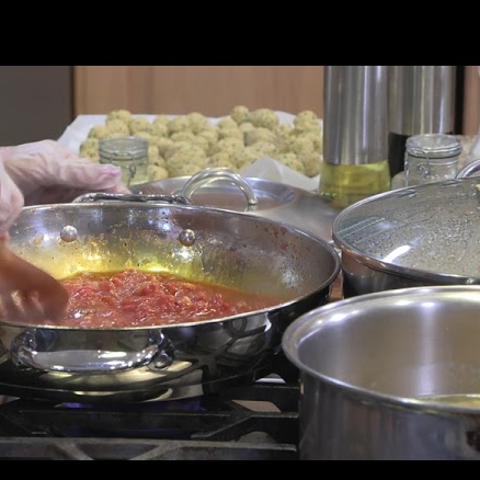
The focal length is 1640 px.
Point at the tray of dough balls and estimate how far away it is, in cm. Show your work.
Pixel: (214, 143)
Edges: (63, 134), (321, 149)
Size in pixels = √((321 − 63)² + (149 − 134)²) = 258 px
Real size ≈ 28.8 cm
Distance from the camera = focal length × real size / size in pixels = 1640 × 28.8 / 258 = 183.1 cm
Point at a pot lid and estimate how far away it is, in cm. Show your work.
Pixel: (250, 198)
Edges: (134, 187), (335, 216)
Size in pixels = √((335 − 134)² + (216 − 187)²) = 203 px
Real size ≈ 18.3 cm
Distance from the camera = focal length × real size / size in pixels = 1640 × 18.3 / 203 = 147.8 cm
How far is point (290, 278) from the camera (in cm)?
124.0
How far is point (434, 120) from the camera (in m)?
1.59
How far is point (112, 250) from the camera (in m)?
1.31
